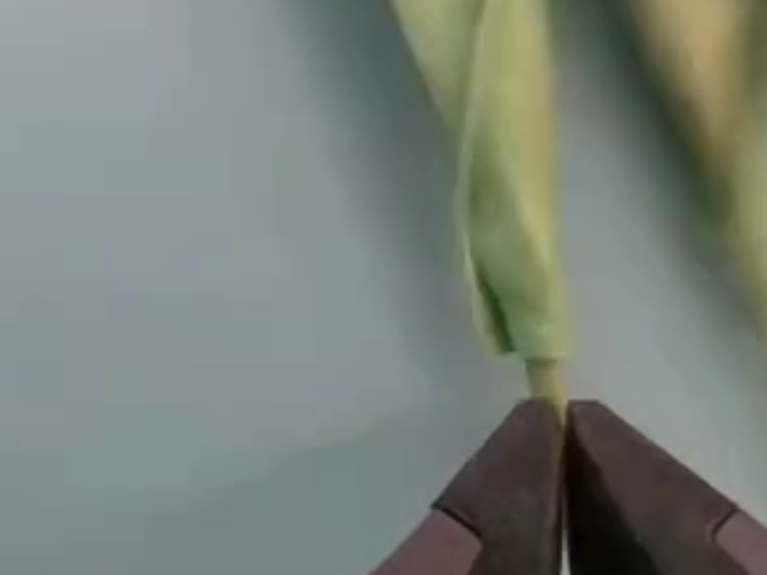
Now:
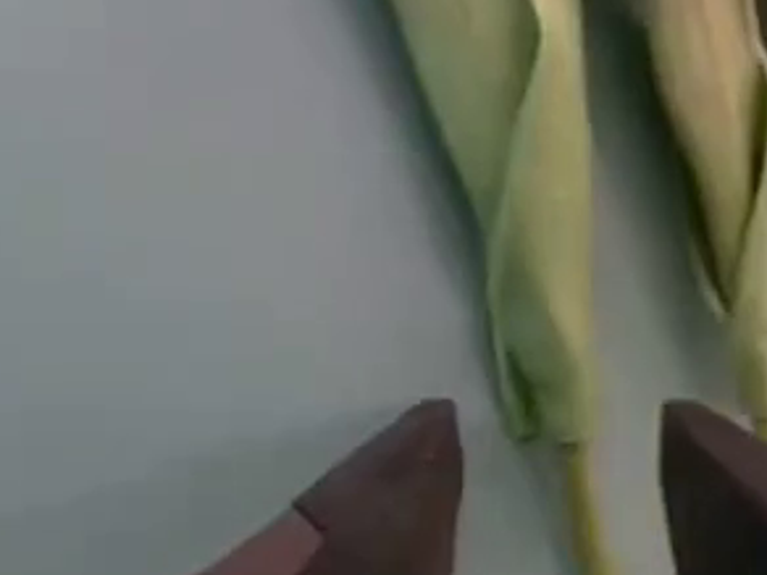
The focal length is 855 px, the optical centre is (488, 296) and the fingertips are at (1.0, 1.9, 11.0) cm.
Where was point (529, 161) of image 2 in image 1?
[491, 68]
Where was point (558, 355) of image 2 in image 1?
[527, 264]
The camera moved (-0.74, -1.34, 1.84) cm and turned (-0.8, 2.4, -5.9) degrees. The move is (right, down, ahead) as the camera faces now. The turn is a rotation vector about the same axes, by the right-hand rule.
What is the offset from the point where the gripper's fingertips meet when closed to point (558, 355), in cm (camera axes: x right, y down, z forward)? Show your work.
Same point in image 1: (527, 264)
Lens distortion: small
With the camera's turn undone = (527, 264) rotated by (0.8, -2.4, 5.9) degrees = (495, 254)
Shift in y = 254 − 355 = -101 px
Pixels from centre = 254 − 296 = -42 px
Depth = (focal length × move down − pixels from centre × move ahead) ÷ shift = (855 × (-1.34) − (-42) × 1.84) ÷ (-101) = (-1145.7 − (-77.28)) ÷ (-101) = -1068.42 ÷ (-101) = 10.6 cm
Right of the camera = (x − centre x) × depth ÷ focal length = (558 − 488) × 10.6 ÷ 855 = 0.9 cm
Down from the camera = (y − centre y) × depth ÷ focal length = (355 − 296) × 10.6 ÷ 855 = 0.7 cm
From the fingertips = (right, down, depth) − fingertips = (0.9, 0.7, 10.6) − (1.0, 1.9, 11.0) = (-0.1, -1.2, -0.4) cm
Between the fingers? maybe
